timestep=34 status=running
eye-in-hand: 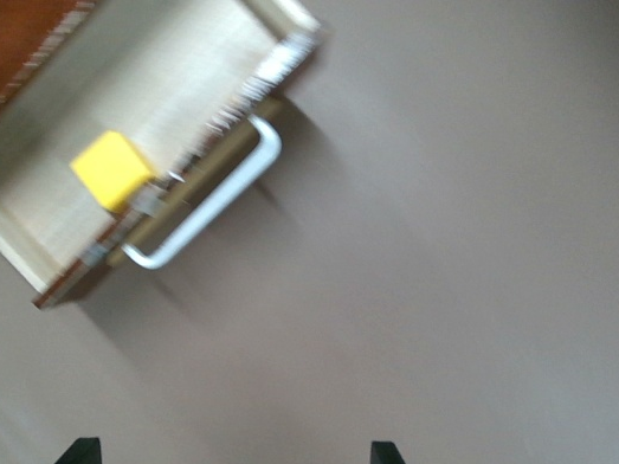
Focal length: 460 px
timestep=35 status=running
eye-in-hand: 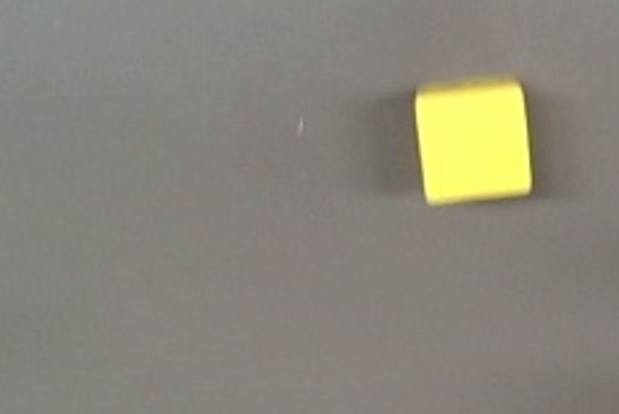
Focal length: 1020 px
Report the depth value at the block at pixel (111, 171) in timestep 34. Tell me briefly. Depth: 0.387 metres.
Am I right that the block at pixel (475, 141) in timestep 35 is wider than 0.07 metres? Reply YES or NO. NO
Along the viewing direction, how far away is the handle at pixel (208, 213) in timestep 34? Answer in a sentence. It's about 0.391 metres away.
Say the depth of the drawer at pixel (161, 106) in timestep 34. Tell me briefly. Close to 0.423 metres.
